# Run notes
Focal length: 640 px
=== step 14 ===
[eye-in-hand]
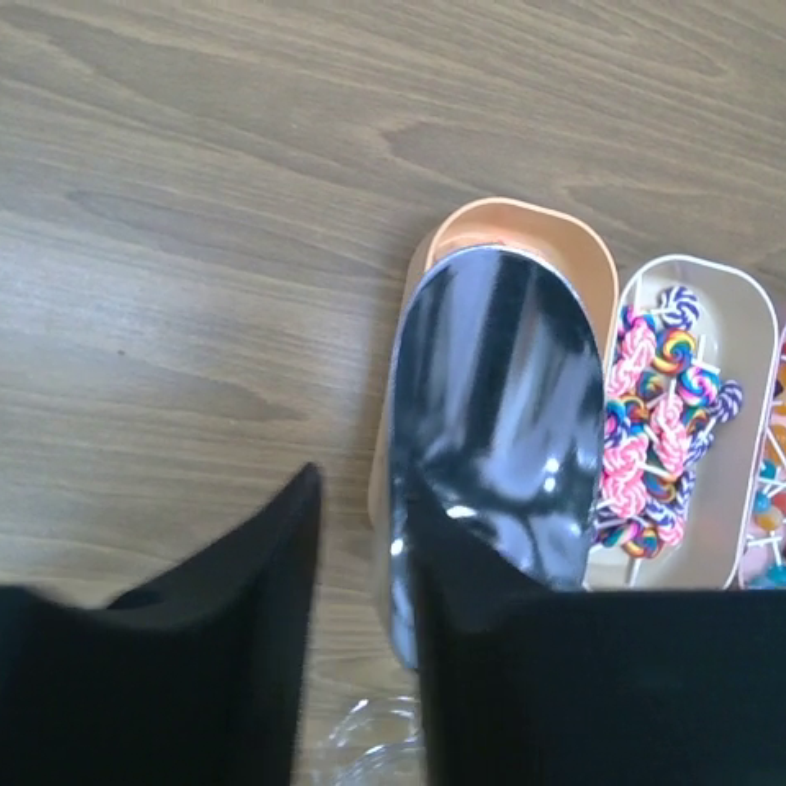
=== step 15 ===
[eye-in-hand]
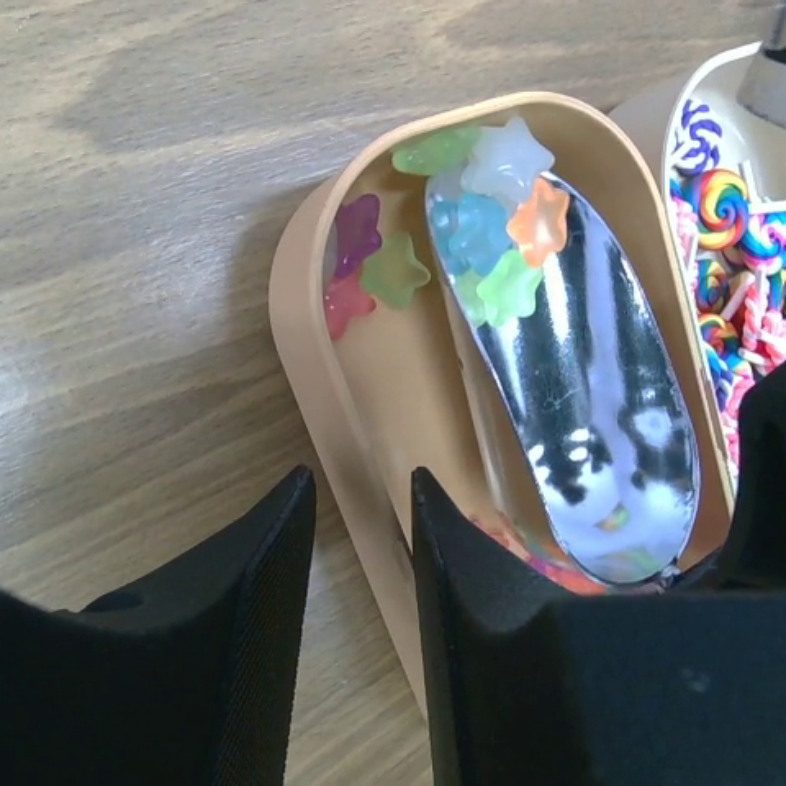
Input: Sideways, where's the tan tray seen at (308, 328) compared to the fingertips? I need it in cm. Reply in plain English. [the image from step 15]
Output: About 1.0 cm left, I think.
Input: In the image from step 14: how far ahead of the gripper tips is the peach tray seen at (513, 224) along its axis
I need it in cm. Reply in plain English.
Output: 20.1 cm in the pointing direction.
